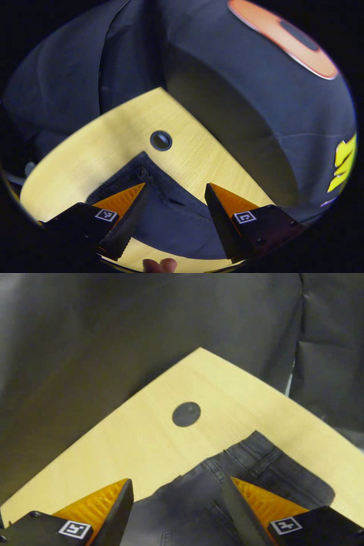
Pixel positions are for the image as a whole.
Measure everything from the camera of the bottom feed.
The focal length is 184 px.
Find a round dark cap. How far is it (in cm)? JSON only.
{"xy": [186, 414], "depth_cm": 33.6}
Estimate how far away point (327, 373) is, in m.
0.564
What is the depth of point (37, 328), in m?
0.244
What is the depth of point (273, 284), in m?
0.364
